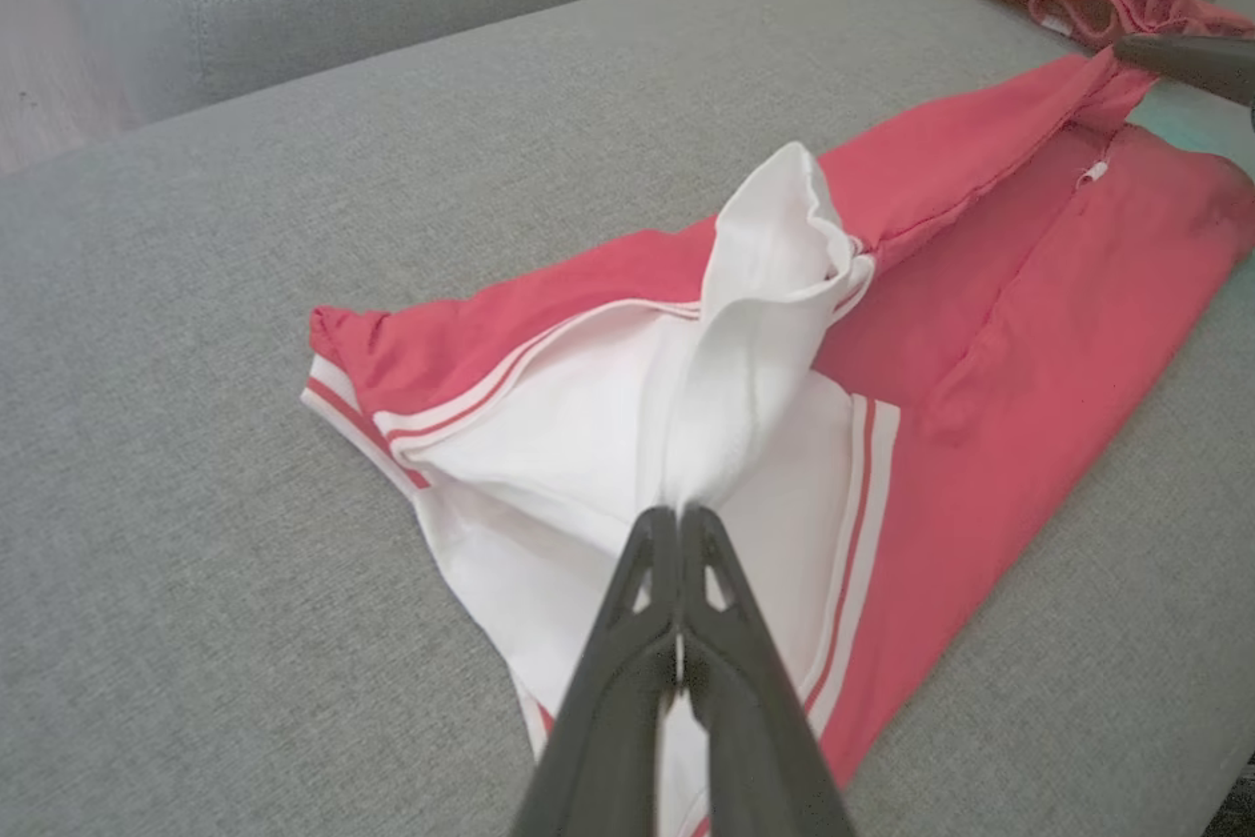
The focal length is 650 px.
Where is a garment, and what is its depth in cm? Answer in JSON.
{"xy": [857, 363], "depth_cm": 23.3}
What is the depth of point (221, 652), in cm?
16.8
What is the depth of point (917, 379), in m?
0.234
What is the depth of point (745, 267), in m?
0.151
